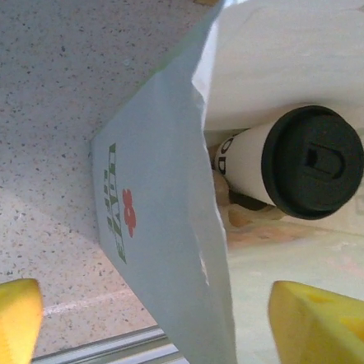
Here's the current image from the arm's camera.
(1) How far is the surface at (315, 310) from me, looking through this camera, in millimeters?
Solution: around 73mm
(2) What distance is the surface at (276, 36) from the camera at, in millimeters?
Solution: around 121mm
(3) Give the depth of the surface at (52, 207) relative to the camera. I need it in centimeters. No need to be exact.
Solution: around 30cm
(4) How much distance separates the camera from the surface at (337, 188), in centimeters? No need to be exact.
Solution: around 25cm
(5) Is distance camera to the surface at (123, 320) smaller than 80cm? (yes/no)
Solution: yes
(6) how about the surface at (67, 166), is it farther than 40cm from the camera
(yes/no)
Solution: no
